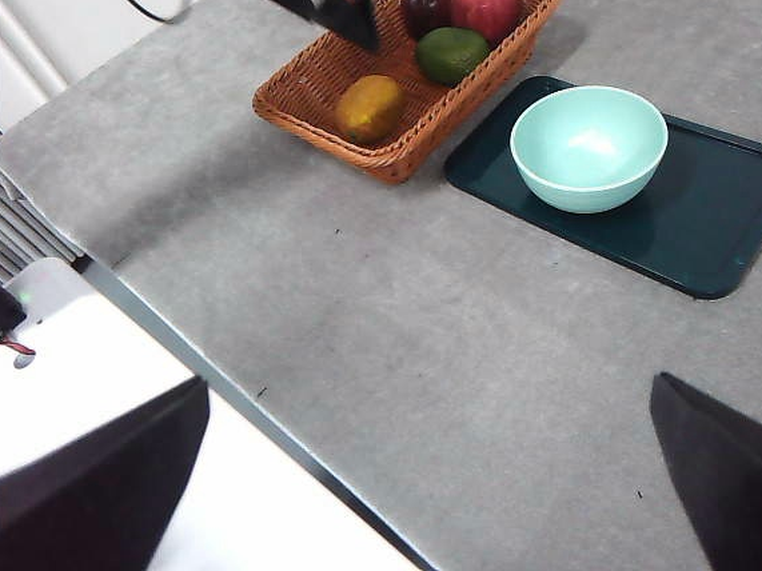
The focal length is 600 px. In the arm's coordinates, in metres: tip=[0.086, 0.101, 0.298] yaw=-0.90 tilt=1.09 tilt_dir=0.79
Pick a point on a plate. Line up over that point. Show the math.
Plate: pixel (718, 216)
Spot straight below the gripper: below the picture
Error right in the picture ≈ 0.170 m
Error up in the picture ≈ 0.269 m
Picture right, in the arm's axes = (cos(yaw), sin(yaw)) = (cos(-0.90), sin(-0.90)) = (0.622, -0.783)
Picture up, in the arm's axes = (-sin(yaw), cos(yaw)) = (0.783, 0.622)
Move = error right · picture right + error up · picture up = 0.170 · (0.622, -0.783) + 0.269 · (0.783, 0.622) = (0.316, 0.034) m
Target = tip + move = (0.086, 0.101) + (0.316, 0.034) = (0.402, 0.135) m
Length of the move = √(0.316² + 0.034²) = 0.318 m
Lined up before the move (within 0.02 m)? 0.318 ≥ 0.02, so no
